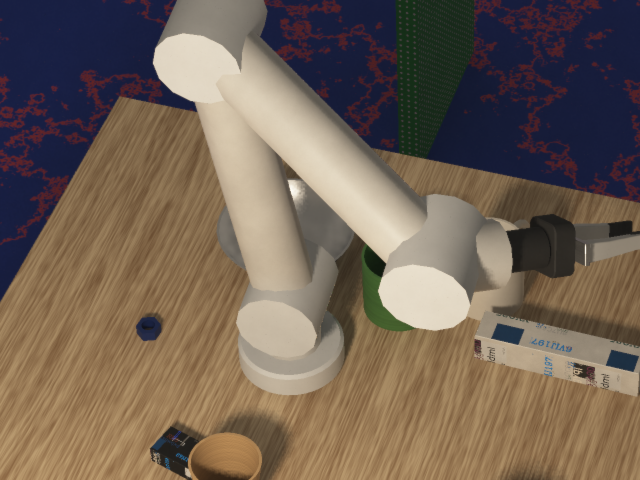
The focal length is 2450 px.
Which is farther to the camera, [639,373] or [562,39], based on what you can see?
[562,39]

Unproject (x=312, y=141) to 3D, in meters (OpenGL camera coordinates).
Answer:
(-0.008, 0.100, -2.487)

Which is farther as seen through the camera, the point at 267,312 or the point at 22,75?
the point at 22,75

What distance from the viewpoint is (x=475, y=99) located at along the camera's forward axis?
4.562 m

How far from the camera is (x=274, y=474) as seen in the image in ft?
9.059

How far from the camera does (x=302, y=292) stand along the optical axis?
9.051ft

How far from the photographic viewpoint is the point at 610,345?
282.3 centimetres

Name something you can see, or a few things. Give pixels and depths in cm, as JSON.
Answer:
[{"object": "nut", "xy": [148, 324], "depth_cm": 292.1}]

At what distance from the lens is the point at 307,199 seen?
3.038 m

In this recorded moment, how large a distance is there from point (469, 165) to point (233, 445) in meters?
1.804

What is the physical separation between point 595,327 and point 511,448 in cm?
21.1

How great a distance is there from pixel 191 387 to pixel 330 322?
17.9 cm

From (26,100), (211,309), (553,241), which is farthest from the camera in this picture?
(26,100)

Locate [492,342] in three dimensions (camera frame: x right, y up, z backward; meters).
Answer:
(0.200, -0.119, -2.840)

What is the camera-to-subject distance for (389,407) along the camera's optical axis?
2823 mm

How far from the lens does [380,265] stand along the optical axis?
293.6cm

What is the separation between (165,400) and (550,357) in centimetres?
44.8

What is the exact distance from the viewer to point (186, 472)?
275.1 centimetres
